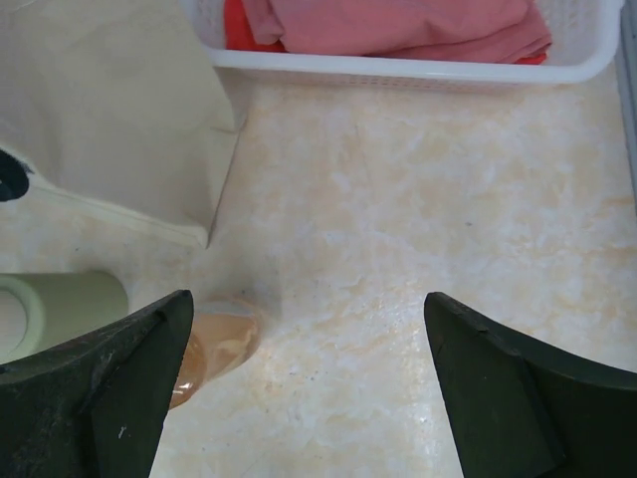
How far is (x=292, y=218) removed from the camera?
39.7 cm

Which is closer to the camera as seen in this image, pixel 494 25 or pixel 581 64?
pixel 581 64

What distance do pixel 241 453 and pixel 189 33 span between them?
1.203 ft

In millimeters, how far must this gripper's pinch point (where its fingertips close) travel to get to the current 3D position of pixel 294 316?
246

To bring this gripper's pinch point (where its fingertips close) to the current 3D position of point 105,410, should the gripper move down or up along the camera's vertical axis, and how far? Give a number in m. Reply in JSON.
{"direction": "down", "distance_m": 0.020}

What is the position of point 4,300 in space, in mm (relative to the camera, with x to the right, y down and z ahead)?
(-213, 39, 261)

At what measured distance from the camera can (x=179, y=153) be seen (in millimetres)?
335

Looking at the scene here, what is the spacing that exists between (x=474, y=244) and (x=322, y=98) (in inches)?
8.50

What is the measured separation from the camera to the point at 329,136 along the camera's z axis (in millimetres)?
403

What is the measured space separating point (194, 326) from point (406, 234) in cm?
23.2

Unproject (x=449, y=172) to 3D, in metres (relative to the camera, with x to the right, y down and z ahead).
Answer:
(0.134, -0.071, 0.397)

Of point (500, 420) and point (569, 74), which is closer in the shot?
point (500, 420)

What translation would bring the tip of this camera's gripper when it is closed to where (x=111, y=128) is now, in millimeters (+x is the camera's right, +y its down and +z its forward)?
(-127, -92, 96)

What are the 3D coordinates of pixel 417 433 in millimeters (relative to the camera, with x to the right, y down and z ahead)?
(96, 186, 376)

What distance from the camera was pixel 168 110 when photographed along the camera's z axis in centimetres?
29.4

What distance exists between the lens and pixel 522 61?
1.157 ft

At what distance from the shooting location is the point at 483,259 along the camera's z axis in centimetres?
38.8

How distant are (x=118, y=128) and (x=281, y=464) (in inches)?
12.98

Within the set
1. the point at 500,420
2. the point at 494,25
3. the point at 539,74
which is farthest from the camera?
the point at 494,25

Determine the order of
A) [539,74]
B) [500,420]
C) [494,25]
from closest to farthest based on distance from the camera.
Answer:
[500,420] → [539,74] → [494,25]

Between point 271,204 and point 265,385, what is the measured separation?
18.1 cm

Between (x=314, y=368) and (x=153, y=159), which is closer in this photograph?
(x=153, y=159)

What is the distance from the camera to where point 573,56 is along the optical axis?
0.317 m

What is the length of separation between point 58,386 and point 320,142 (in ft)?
1.170

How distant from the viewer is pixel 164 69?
0.860ft

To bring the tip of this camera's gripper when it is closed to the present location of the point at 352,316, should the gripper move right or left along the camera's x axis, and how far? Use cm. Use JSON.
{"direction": "right", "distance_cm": 3.8}

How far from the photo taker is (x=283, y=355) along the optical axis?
0.386 meters
